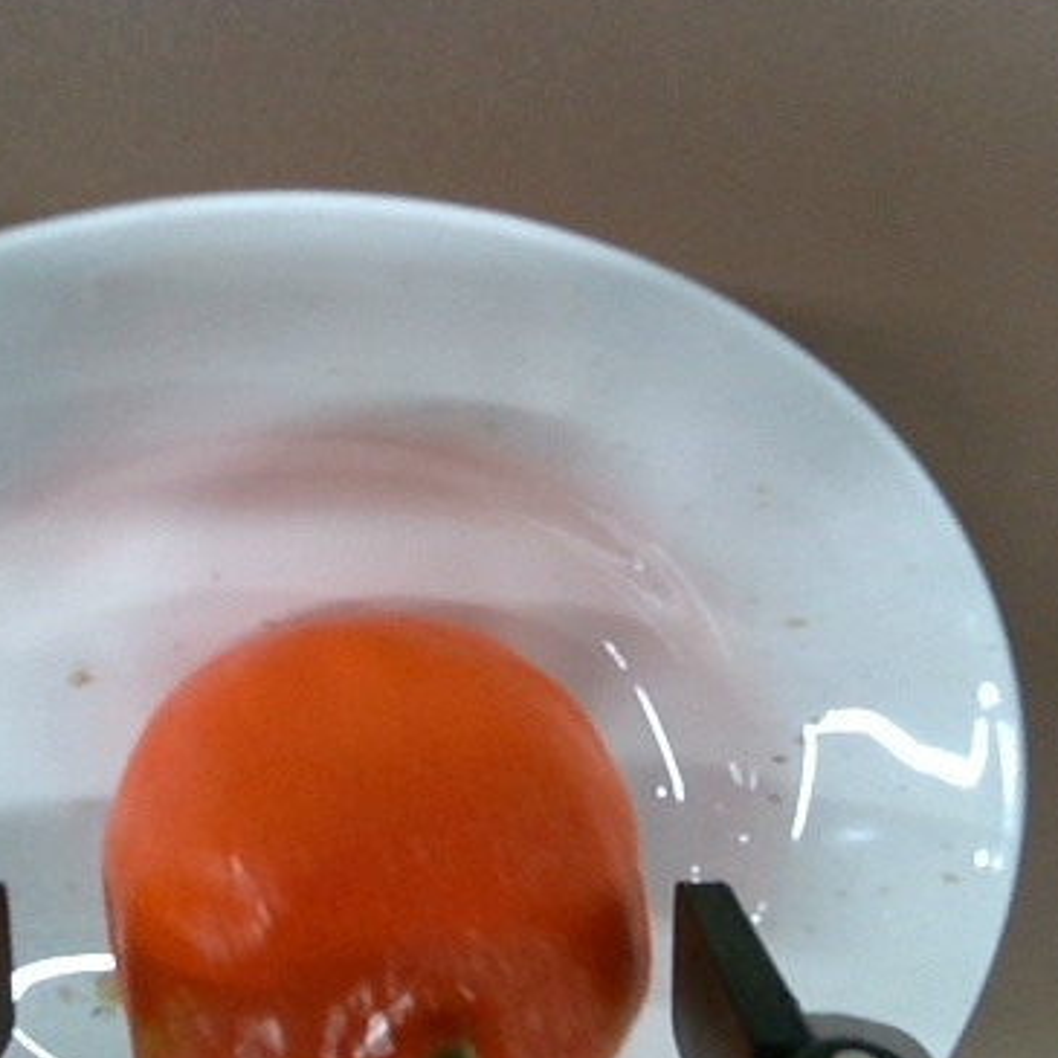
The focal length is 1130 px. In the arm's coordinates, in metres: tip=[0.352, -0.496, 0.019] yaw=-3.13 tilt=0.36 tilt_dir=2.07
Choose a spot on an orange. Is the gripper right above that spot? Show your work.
Orange: at (378, 888)
Where the gripper would land: (344, 906)
Error right in the image ≈ 0.002 m
Error up in the image ≈ 0.028 m
Image right, in the arm's axes = (cos(yaw), sin(yaw)) = (cos(-3.13), sin(-3.13)) = (-1.000, -0.012)
Image up, in the arm's axes = (-sin(yaw), cos(yaw)) = (0.012, -1.000)
Move = error right × image right + error up × image up = 0.002 × (-1.000, -0.012) + 0.028 × (0.012, -1.000) = (-0.002, -0.028) m
New position = tip + move = (0.352, -0.496) + (-0.002, -0.028) = (0.350, -0.524) m
Distance to move = √((-0.002)² + (-0.028)²) = 0.028 m
Lined up (within 0.02 m)? 0.028 ≥ 0.02, so no
